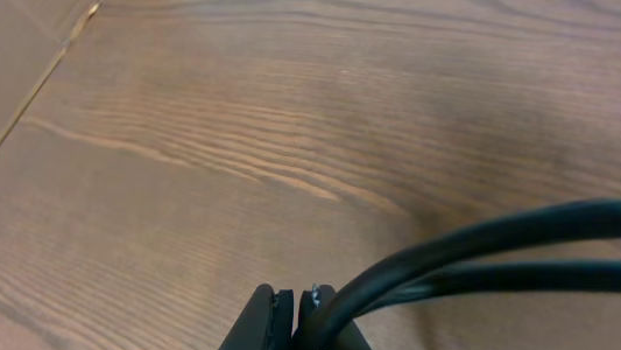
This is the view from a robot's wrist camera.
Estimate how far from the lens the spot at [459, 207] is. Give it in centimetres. Looks like 29.6 cm.
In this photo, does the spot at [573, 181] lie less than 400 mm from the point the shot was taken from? yes
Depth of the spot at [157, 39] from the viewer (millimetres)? I'd estimate 482 mm.
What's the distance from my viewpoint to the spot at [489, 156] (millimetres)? It's roughly 308 mm from the lens.
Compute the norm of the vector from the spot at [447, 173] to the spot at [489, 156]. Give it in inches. approx 1.4 in
